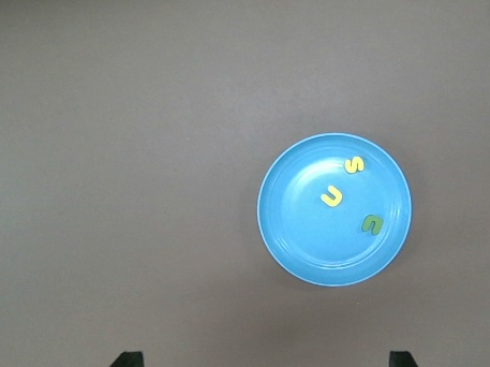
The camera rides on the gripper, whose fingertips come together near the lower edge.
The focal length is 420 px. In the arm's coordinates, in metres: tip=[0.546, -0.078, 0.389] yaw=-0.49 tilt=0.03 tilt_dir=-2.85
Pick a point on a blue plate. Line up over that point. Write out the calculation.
Blue plate: at (335, 236)
Spot straight below the gripper: (291, 219)
Offset right in the image ≈ 0.056 m
Offset up in the image ≈ -0.024 m
Image right, in the arm's axes = (cos(yaw), sin(yaw)) = (cos(-0.49), sin(-0.49)) = (0.882, -0.471)
Image up, in the arm's axes = (-sin(yaw), cos(yaw)) = (0.471, 0.882)
Move = offset right · image right + offset up · image up = 0.056 · (0.882, -0.471) + (-0.024) · (0.471, 0.882) = (0.038, -0.048) m
Goal = tip + move = (0.546, -0.078) + (0.038, -0.048) = (0.584, -0.126) m
Length of the move = √(0.038² + (-0.048)²) = 0.061 m
Lined up to begin with (within 0.02 m)? 0.061 ≥ 0.02, so no
